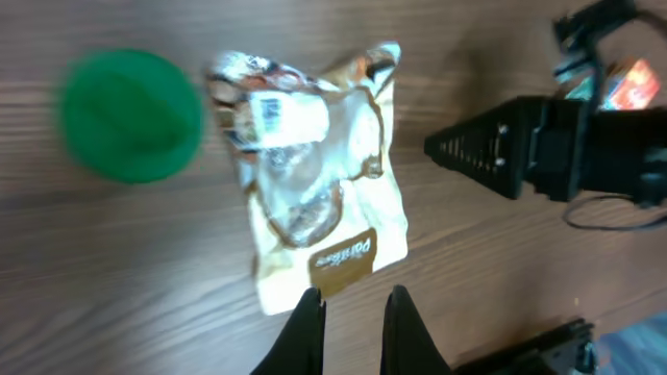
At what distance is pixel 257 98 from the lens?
224mm

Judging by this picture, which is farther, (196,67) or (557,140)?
(196,67)

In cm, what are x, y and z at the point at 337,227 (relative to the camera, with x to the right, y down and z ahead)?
(0.2, 3.3, 28.7)

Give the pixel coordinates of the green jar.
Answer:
(131,115)

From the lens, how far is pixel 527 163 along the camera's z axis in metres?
0.215

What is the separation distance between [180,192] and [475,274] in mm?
338

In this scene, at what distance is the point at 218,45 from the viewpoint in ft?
0.799

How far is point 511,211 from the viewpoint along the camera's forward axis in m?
0.401

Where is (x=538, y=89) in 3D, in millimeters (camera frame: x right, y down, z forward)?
(224, -109, 369)

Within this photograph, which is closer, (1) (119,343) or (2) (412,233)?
(1) (119,343)

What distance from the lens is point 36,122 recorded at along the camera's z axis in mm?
216

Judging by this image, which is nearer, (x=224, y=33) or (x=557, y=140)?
(x=557, y=140)

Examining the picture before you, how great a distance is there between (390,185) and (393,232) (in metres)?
0.046

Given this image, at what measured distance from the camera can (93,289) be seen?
253 mm

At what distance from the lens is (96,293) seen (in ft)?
0.836

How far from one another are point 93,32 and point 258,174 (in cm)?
13.8

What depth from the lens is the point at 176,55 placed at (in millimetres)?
236

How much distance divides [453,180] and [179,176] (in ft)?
0.862
